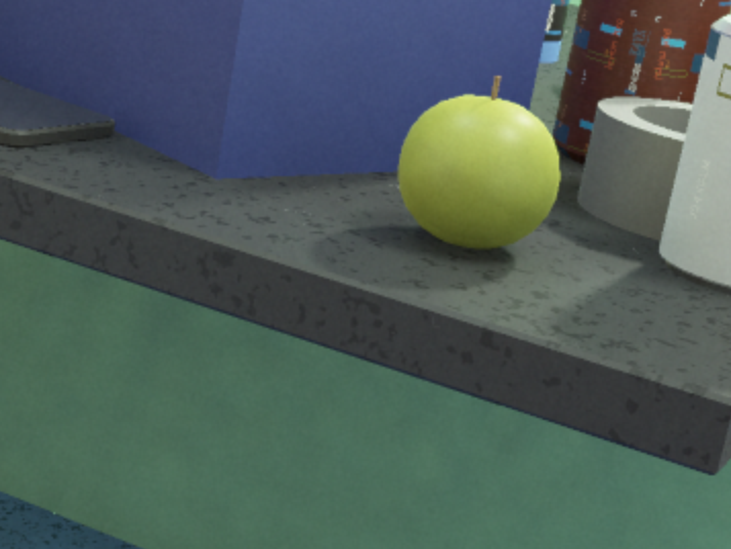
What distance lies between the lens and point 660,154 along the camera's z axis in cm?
82.2

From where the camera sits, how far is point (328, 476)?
6.053 feet

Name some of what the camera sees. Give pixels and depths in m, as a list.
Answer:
- jar [646, 13]: 0.925 m

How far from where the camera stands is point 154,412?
1.927 meters

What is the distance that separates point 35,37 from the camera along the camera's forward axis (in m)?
0.894

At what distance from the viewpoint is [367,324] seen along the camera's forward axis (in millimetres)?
683

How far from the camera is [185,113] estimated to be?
808 mm
